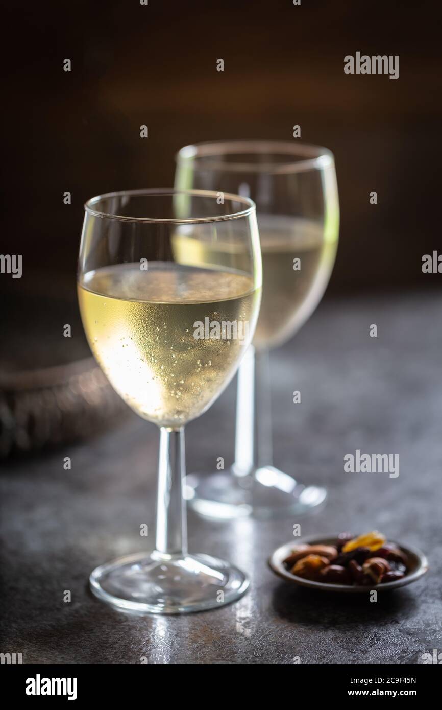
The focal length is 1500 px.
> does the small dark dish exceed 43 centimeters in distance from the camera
Yes.
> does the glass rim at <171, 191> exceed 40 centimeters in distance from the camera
Yes.
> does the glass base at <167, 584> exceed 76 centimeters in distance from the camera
No.
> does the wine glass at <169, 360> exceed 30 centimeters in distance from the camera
Yes.
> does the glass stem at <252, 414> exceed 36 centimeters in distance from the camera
Yes.
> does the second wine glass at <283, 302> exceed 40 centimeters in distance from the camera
Yes.
